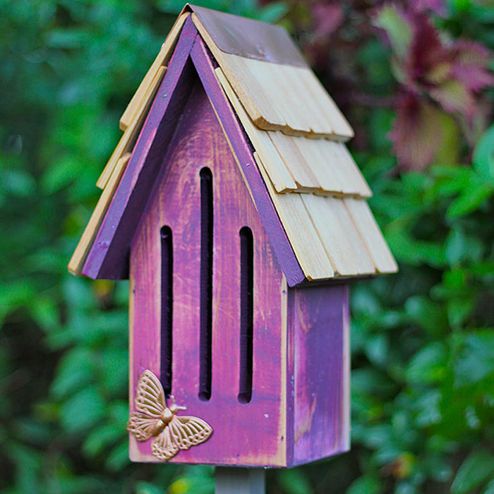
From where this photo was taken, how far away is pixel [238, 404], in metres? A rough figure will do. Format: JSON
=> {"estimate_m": 0.88}
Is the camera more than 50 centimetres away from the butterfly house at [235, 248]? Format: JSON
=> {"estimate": true}
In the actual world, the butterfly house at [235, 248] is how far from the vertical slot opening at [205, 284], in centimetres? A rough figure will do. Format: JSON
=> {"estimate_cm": 4}
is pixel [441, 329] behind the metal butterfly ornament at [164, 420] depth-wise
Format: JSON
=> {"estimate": true}
